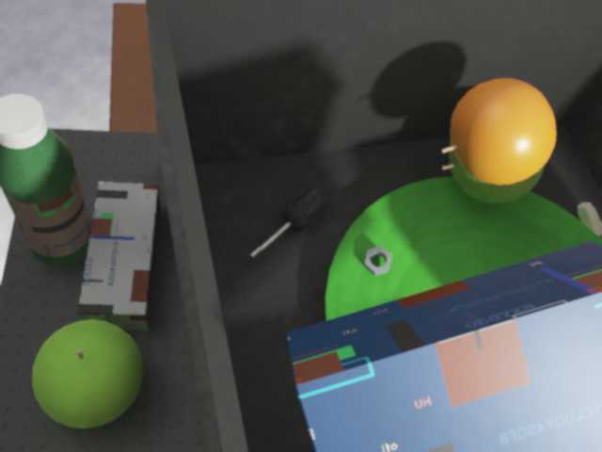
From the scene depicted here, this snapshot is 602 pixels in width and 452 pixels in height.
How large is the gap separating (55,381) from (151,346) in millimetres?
87

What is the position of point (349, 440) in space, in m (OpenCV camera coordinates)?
(0.020, 0.089, 0.259)

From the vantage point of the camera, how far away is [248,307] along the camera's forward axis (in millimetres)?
472

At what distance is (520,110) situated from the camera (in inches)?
15.79

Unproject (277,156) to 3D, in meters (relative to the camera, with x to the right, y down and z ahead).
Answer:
(-0.021, -0.060, 0.548)

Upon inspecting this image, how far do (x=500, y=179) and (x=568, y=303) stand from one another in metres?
0.180

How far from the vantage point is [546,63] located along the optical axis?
524mm

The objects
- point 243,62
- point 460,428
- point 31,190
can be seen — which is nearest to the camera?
point 460,428

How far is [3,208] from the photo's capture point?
1518 millimetres

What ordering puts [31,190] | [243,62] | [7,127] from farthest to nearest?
1. [243,62]
2. [31,190]
3. [7,127]

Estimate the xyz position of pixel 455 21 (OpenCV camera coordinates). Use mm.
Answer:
(112, -149, 455)

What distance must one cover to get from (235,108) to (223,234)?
10.0 centimetres

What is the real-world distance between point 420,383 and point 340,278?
0.220 m

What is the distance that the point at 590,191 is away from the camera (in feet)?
1.893

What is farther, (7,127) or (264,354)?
(264,354)

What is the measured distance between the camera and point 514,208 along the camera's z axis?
1.762 ft

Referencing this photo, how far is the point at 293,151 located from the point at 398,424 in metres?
0.326

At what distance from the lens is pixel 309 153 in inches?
21.83

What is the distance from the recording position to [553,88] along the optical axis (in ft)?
1.834

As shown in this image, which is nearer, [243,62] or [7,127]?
[7,127]

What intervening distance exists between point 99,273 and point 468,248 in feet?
0.963

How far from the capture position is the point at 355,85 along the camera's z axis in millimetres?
490
